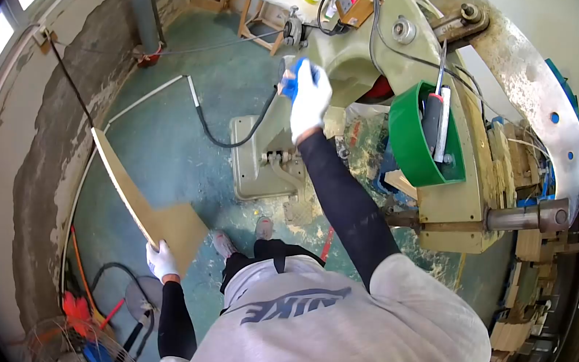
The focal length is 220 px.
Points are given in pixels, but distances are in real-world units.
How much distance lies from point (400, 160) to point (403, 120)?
0.174ft

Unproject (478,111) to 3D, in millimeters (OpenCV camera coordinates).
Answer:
(306, -112, 254)

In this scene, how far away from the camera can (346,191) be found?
1.172 ft

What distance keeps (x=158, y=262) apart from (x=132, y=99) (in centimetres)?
133.3

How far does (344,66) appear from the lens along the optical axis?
0.487 metres

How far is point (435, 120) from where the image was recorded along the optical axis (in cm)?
23.8

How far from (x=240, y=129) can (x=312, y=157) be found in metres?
1.081

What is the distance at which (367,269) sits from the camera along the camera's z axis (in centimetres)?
33.1

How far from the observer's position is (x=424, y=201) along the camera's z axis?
315mm

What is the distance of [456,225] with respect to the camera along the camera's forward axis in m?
0.269

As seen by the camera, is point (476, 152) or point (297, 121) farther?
point (297, 121)

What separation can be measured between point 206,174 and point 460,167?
1.335 m

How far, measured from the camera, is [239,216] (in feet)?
4.630

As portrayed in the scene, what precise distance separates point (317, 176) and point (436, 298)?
0.864 feet

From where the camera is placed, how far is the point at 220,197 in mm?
1353

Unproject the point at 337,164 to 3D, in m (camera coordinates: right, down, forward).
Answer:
(0.079, -0.027, 0.363)

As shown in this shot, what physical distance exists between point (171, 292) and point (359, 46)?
0.724m

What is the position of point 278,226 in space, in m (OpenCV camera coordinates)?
(-0.074, 0.300, 1.471)

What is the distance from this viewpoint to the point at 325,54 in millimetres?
524

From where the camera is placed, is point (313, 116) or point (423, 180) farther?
point (313, 116)

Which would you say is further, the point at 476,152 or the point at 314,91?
the point at 314,91
